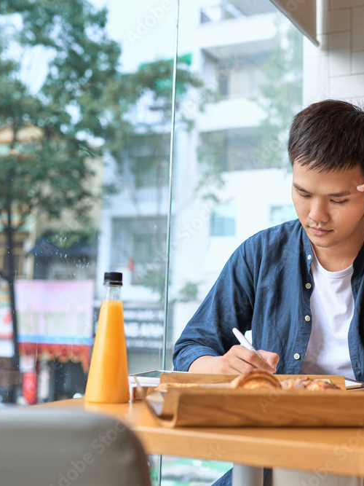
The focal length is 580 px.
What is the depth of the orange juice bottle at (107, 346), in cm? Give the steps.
Opposite edges: (107, 272), (106, 403)
Physical size ≈ 22.5 cm
Apparent size = √((107 − 106)² + (403 − 272)²) = 131 px
Distance from the camera = focal length × physical size ÷ apparent size = 580 × 22.5 ÷ 131 = 99.6 cm
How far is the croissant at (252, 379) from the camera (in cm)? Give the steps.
Opposite edges: (229, 384), (280, 384)
Physical size ≈ 7.9 cm
Apparent size = 280 − 229 = 51 px
Distance from the camera = focal length × physical size ÷ apparent size = 580 × 7.9 ÷ 51 = 89.8 cm
